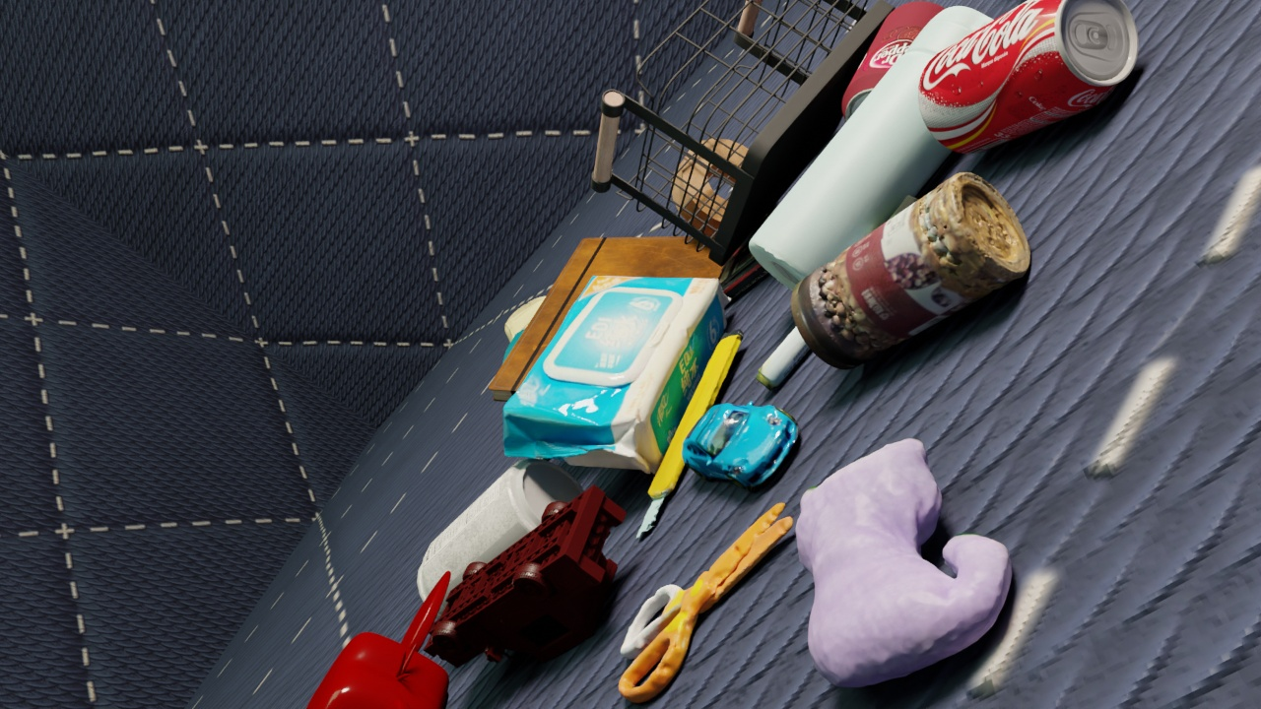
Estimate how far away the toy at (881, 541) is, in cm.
32.9
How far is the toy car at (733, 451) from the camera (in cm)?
52.4
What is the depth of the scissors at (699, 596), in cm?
45.6
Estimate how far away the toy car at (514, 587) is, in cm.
57.7
